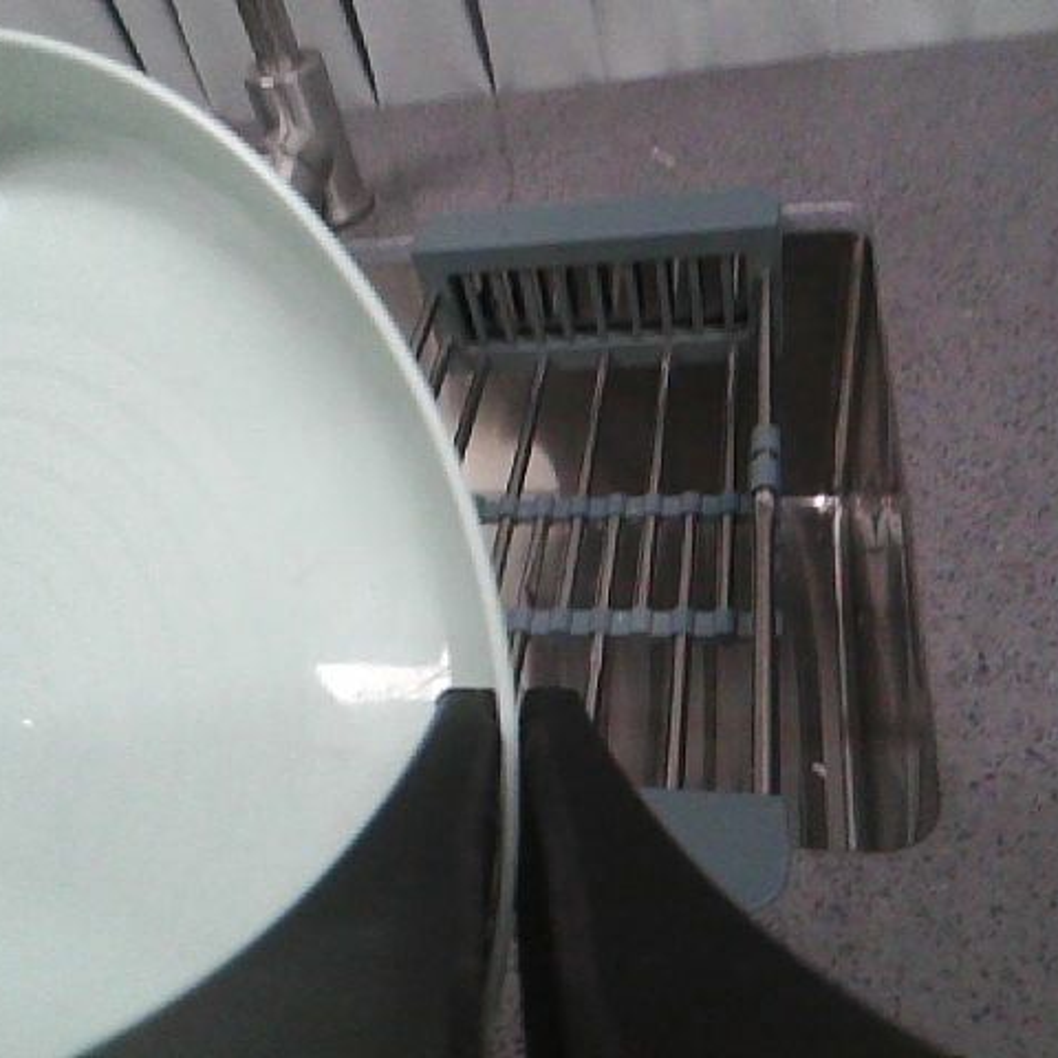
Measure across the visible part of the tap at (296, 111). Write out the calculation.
Physical size: about 4.1 cm
Opposite edges: (263, 123), (334, 98)
Size in the image = sqrt((334 - 263)^2 + (123 - 98)^2) = 75 px
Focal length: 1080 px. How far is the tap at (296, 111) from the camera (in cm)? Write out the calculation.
Distance = focal length * physical size / size in the image = 1080 * 4.1 / 75 = 59.0 cm
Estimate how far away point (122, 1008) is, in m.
0.150
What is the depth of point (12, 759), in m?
0.160
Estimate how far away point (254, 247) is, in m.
0.154
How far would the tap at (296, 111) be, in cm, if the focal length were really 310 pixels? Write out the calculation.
Distance = focal length * physical size / size in the image = 310 * 4.1 / 75 = 16.9 cm
